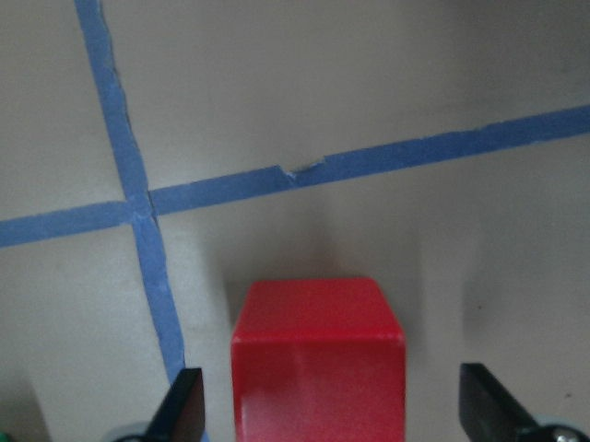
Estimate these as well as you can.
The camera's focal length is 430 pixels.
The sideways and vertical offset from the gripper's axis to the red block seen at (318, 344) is 0.6cm left and 2.8cm up.
